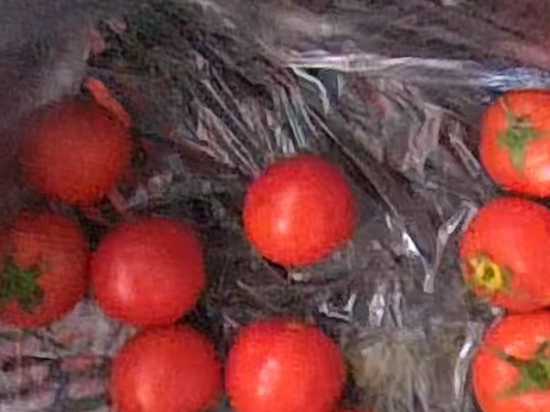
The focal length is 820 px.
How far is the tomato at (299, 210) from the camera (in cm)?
47.6
